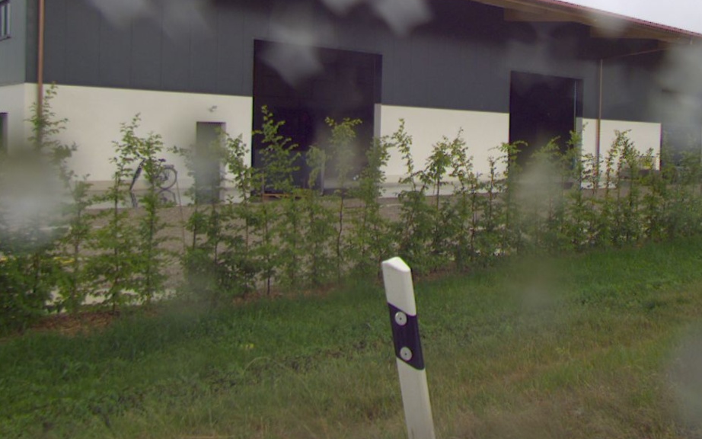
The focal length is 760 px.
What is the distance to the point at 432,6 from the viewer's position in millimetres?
31389

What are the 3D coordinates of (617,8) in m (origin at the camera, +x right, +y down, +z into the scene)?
(11.33, -8.58, 31.11)

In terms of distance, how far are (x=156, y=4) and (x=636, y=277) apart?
1842 cm

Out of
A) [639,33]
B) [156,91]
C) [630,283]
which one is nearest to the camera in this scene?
[630,283]

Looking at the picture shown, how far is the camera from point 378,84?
98.9 ft

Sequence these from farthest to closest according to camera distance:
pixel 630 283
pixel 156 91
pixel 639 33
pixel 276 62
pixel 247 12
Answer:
1. pixel 276 62
2. pixel 639 33
3. pixel 247 12
4. pixel 156 91
5. pixel 630 283

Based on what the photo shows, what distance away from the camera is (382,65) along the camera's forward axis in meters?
29.9

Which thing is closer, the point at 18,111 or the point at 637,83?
the point at 18,111

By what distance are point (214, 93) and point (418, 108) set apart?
9494mm

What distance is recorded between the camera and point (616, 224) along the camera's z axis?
12.1 m

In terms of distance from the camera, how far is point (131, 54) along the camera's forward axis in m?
23.5

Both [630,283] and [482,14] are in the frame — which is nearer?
[630,283]

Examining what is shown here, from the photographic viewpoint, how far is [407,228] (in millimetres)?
9469

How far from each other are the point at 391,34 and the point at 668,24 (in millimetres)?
13464

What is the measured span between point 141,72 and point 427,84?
12.6 m

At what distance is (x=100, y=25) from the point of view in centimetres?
2288

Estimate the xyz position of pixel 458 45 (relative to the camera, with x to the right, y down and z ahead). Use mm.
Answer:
(4755, -7340, 32517)

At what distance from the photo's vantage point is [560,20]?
3679cm

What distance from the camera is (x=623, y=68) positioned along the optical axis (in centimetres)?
4061

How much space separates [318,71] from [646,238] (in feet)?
143

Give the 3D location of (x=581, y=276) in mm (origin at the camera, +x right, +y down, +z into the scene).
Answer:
(3078, 728, 10059)

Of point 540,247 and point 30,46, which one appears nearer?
point 540,247

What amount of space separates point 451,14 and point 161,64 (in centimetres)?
1355
